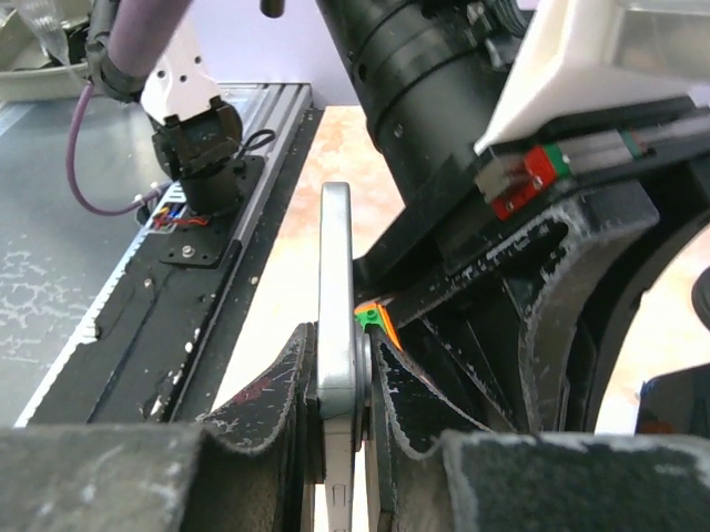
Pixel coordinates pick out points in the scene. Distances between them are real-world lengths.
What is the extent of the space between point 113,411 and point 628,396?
436mm

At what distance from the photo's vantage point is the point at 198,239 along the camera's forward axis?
0.55 metres

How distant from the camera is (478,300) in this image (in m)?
0.15

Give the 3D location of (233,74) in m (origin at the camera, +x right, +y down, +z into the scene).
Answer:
(-0.201, -0.317, 0.795)

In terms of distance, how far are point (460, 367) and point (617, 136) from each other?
8.8cm

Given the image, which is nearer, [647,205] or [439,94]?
[647,205]

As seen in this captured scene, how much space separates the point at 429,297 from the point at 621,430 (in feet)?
1.02

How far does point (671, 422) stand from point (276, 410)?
0.32 meters

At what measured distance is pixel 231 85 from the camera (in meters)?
0.80

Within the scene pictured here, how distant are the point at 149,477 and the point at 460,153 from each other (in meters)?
0.10

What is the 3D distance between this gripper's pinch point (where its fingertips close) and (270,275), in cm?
37.5

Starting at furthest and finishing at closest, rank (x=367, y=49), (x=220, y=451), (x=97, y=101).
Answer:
(x=97, y=101) → (x=367, y=49) → (x=220, y=451)

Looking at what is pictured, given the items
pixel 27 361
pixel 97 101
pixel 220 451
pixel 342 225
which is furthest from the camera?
pixel 97 101

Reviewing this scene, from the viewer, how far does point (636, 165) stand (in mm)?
101

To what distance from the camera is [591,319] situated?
5.53 inches

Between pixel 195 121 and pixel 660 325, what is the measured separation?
47.8 centimetres

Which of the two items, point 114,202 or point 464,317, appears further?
point 114,202

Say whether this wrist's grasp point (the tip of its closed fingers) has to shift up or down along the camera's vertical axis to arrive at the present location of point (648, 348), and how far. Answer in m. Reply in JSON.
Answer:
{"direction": "down", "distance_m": 0.051}

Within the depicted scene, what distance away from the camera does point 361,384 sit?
0.10 meters

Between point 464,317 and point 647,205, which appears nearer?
point 647,205

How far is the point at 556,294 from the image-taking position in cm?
10.9

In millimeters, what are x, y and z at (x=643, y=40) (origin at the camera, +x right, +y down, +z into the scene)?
(45, -35, 73)

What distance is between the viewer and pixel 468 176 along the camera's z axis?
0.11 meters

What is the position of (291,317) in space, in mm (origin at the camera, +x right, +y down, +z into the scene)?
(-63, 51, 472)

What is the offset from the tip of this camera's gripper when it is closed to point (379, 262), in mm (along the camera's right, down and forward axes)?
(11, -23, 7)

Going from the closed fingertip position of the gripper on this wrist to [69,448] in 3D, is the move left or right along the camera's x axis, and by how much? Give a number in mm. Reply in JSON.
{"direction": "left", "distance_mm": 16}

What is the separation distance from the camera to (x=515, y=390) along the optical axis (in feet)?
0.48
